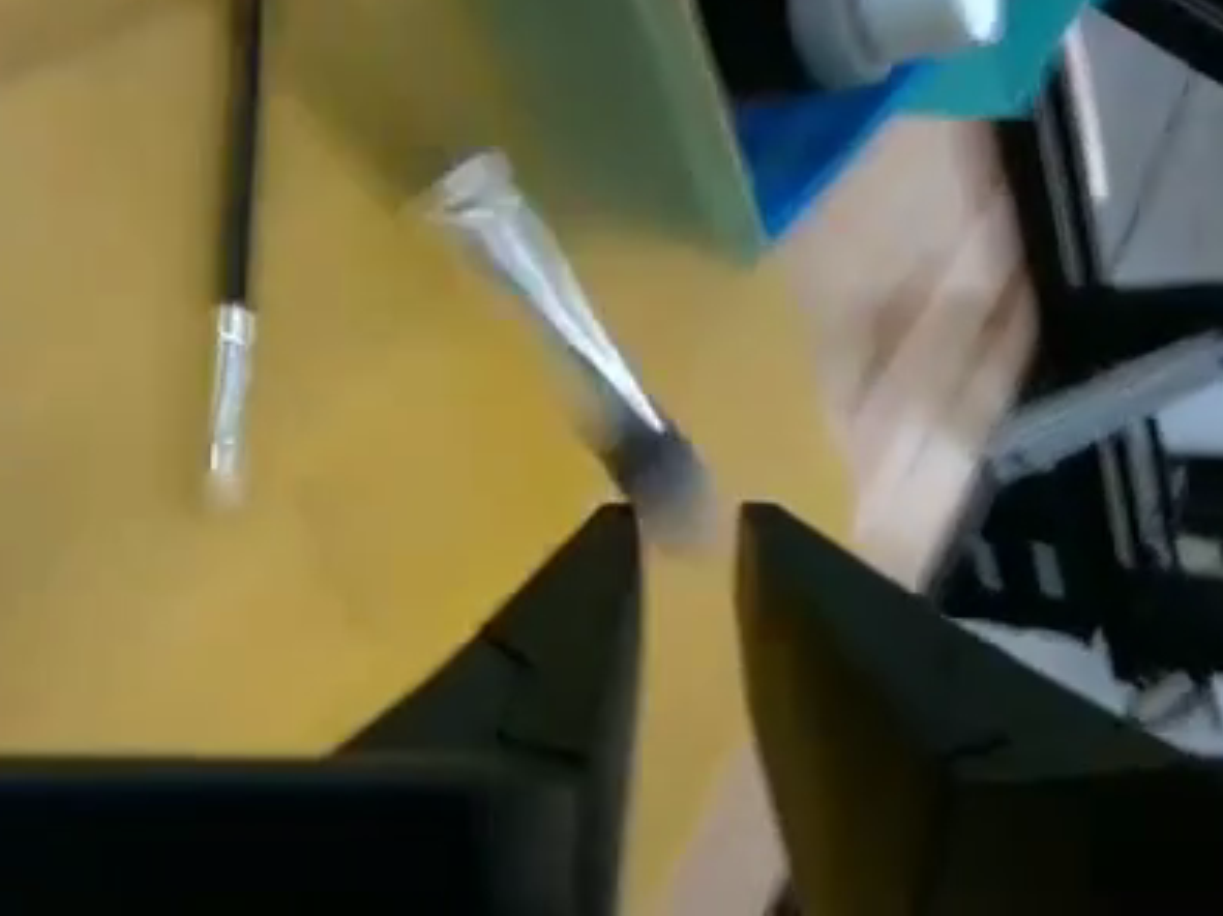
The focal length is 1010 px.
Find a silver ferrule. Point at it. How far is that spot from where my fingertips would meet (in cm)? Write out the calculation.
Where the fingertips would meet: pixel (694, 543), depth: about 11.0 cm
Silver ferrule: pixel (237, 321), depth: about 18.5 cm
Ahead = object depth - fingertip depth = 18.5 - 11.0 = 7.5 cm
Right of the fingertips: about -7.7 cm
Down from the fingertips: about -2.8 cm
Distance = sqrt(ahead^2 + right^2 + down^2) = sqrt(7.5^2 + (-7.7)^2 + (-2.8)^2) = 11.1 cm
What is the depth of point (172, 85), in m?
0.18
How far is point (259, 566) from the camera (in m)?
0.19
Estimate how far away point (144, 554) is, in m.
0.17
